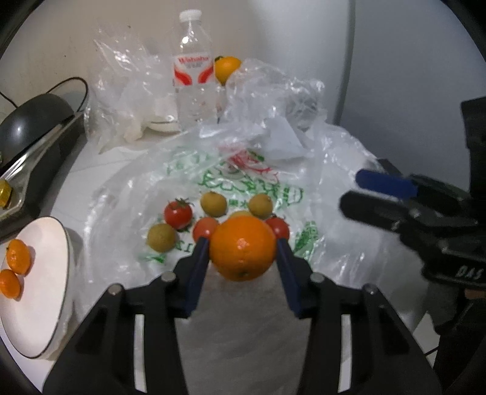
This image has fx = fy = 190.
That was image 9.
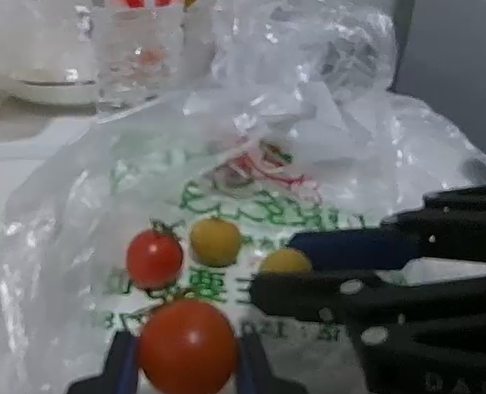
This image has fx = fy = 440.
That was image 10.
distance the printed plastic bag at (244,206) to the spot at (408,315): 14.9 centimeters.
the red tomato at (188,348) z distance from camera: 10.4 centimeters.
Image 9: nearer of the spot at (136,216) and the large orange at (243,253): The large orange at (243,253).
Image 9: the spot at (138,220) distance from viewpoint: 15.0 centimeters.
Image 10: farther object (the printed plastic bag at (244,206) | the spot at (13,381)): The printed plastic bag at (244,206).
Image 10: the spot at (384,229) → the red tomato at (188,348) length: 10.1 centimeters.
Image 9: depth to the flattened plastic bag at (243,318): 11.6 centimeters.
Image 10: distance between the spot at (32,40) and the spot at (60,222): 21.6 centimeters.
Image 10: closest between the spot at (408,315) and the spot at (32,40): The spot at (408,315).
